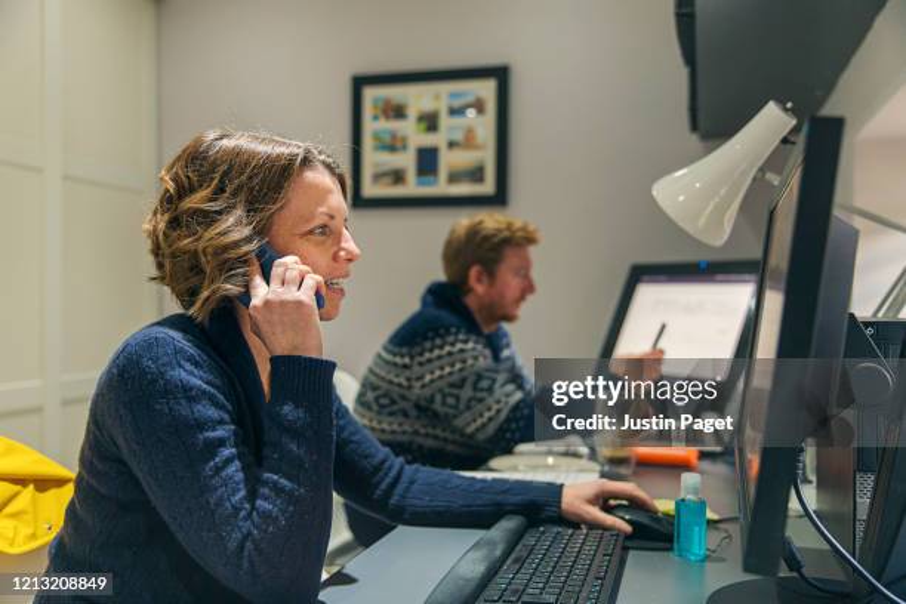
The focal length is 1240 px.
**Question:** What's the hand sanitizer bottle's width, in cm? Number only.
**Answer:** 3

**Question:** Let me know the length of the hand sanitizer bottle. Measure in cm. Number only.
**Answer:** 10

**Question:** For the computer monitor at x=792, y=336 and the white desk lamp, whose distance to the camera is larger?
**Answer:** white desk lamp

